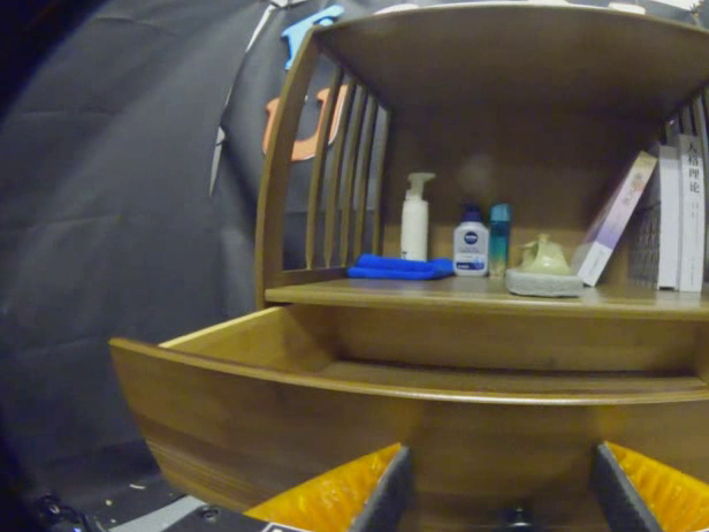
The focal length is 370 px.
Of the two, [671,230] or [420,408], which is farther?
[671,230]

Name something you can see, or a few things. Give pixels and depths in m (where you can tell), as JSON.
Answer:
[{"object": "countertop", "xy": [657, 303]}, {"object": "wooden cabinet", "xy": [526, 68], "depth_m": 0.432}, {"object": "drawer", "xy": [508, 431], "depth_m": 0.115}]

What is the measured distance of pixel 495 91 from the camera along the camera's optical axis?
536mm

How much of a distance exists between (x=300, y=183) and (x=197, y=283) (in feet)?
1.554

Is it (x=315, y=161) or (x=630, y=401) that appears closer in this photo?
(x=630, y=401)

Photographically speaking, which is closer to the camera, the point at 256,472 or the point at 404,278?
the point at 256,472

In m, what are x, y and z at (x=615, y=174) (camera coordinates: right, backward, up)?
(0.436, -0.518, 0.204)

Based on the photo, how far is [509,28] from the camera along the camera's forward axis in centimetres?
33.4

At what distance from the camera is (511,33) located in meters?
0.347

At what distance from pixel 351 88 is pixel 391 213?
0.957 feet

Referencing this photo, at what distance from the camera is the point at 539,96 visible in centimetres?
51.7

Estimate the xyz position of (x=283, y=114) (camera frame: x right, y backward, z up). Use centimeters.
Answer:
(-10.0, -39.3, 19.6)

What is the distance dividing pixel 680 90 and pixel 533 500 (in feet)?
2.060

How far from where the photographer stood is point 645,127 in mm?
484

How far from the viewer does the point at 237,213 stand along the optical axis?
47.25 inches

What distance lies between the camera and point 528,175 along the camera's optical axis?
592mm

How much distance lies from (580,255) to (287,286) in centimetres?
40.8

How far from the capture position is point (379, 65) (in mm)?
490
